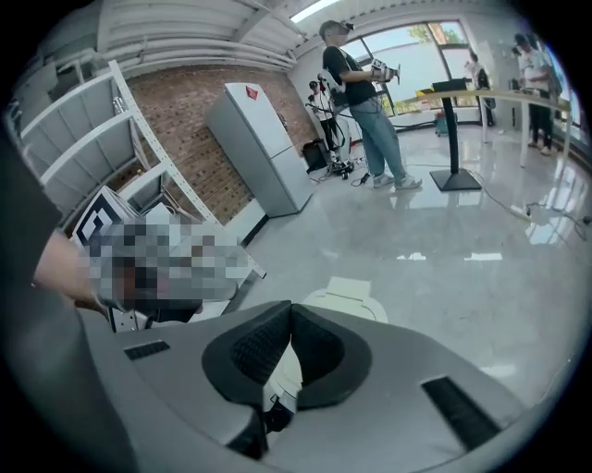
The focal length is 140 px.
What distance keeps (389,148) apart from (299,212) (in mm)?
1107

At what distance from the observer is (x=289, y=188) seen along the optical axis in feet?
4.719

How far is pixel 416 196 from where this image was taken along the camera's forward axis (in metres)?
0.873

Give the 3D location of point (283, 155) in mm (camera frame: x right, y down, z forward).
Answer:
(-104, -848, 1349)

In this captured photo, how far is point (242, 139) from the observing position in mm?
1170

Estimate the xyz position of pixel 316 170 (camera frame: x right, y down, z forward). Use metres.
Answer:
(0.468, -1.313, 2.616)

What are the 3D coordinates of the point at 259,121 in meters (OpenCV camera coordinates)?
(-0.322, -1.091, 1.089)

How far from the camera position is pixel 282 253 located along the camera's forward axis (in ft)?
3.966

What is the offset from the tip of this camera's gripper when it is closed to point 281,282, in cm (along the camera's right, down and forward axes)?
(-7.6, 27.7, 85.8)

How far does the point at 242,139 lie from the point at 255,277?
1.313 meters

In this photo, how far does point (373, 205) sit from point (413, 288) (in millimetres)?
765

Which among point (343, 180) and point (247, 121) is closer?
point (247, 121)

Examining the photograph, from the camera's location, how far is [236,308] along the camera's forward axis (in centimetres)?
96.9

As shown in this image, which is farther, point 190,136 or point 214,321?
point 190,136

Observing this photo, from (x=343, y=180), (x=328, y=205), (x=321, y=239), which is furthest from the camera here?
(x=343, y=180)

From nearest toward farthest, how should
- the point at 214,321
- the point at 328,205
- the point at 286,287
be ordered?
1. the point at 214,321
2. the point at 286,287
3. the point at 328,205

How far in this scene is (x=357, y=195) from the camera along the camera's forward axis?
4.243 ft

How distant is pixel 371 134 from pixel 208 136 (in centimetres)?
167.4

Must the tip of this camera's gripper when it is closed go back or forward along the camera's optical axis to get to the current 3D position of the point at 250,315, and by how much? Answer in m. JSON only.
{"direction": "back", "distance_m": 0.024}

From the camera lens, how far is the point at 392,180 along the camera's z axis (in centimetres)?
115.0

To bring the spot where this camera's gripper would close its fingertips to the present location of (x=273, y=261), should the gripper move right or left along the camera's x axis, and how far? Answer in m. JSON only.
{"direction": "left", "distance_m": 0.166}

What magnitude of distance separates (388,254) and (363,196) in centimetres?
73.4

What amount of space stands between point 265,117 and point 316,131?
2.808m

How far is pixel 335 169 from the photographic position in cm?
191.5

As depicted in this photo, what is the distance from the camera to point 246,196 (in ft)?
5.607

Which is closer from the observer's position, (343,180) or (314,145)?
(343,180)

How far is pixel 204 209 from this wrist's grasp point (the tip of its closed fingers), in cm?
83.4
